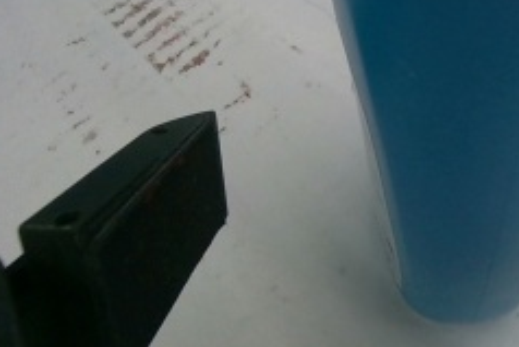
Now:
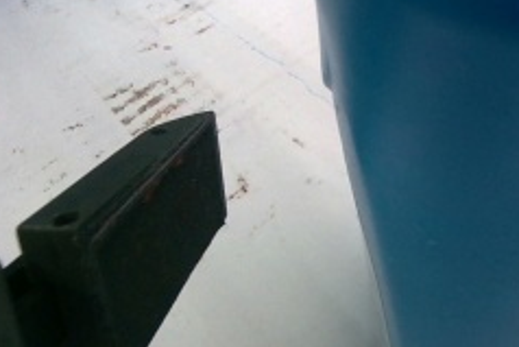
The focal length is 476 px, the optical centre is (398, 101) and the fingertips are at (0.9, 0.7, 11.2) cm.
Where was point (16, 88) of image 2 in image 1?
[13, 5]
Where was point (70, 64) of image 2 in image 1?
out of view
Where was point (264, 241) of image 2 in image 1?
[269, 139]
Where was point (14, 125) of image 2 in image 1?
[17, 41]
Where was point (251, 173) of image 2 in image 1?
[253, 79]
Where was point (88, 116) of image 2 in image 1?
[89, 31]
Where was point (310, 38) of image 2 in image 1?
out of view
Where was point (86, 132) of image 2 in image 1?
[89, 45]
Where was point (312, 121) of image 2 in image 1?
[310, 29]
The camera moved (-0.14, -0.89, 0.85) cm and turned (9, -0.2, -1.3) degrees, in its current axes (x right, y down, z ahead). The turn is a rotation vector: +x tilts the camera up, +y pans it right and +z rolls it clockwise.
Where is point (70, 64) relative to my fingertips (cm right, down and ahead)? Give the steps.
Match in image 1: out of view, so can't triangulate
Depth ≈ 26.5 cm
Right of the camera = (x − centre x) × depth ÷ focal length = (70 − 398) × 26.5 ÷ 476 = -18.3 cm
Down from the camera = (y − centre y) × depth ÷ focal length = (64 − 101) × 26.5 ÷ 476 = -2.1 cm
Offset = (right, down, depth) − fingertips = (-18.3, -2.1, 26.5) − (0.9, 0.7, 11.2) = (-19.2, -2.8, 15.3) cm
Is that point where the fingertips would close? no
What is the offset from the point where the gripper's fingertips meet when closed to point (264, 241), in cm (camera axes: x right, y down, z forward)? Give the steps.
Match in image 1: (269, 139)
Lens distortion: small
Corrected for the turn = (269, 139) rotated by (-9, 0.2, 1.3) degrees = (266, 213)
Disparity in y = 213 − 241 = -28 px
Pixels from centre = 213 − 101 = 112 px
Depth = (focal length × move down − pixels from centre × move ahead) ÷ disparity = (476 × (-0.89) − 112 × 0.85) ÷ (-28) = (-423.64 − 95.2) ÷ (-28) = -518.84 ÷ (-28) = 18.5 cm
Right of the camera = (x − centre x) × depth ÷ focal length = (264 − 398) × 18.5 ÷ 476 = -5.2 cm
Down from the camera = (y − centre y) × depth ÷ focal length = (241 − 101) × 18.5 ÷ 476 = 5.4 cm
Offset = (right, down, depth) − fingertips = (-5.2, 5.4, 18.5) − (0.9, 0.7, 11.2) = (-6.1, 4.7, 7.3) cm
Is that point where the fingertips would close? no
